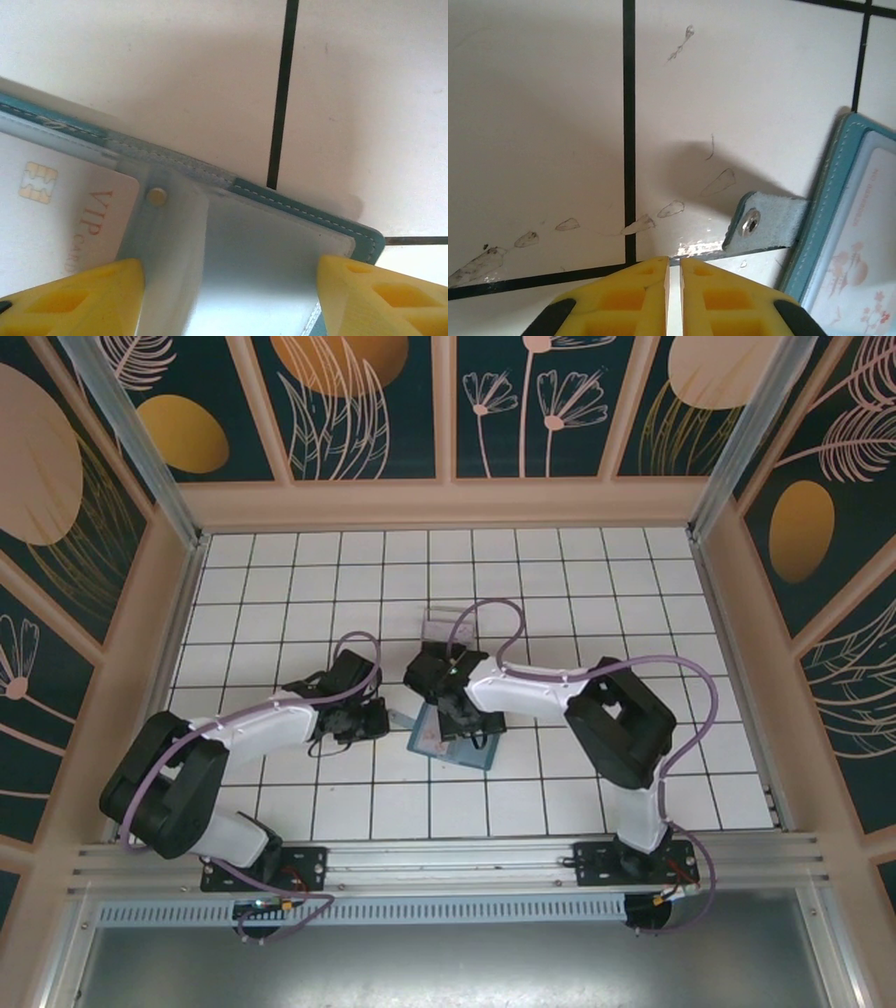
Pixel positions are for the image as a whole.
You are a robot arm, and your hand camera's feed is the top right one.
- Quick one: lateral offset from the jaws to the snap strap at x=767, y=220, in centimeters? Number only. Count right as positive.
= +3.8
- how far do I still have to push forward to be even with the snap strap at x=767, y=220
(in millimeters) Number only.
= 24
